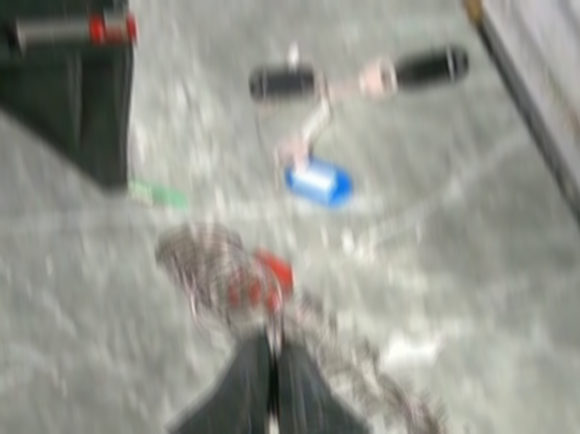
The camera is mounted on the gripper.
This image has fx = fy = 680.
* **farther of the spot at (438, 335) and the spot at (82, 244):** the spot at (82, 244)
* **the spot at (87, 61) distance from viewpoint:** 30.3 centimetres
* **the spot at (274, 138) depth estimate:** 48.7 centimetres
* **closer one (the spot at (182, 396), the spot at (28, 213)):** the spot at (182, 396)
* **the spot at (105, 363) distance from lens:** 47.4 centimetres
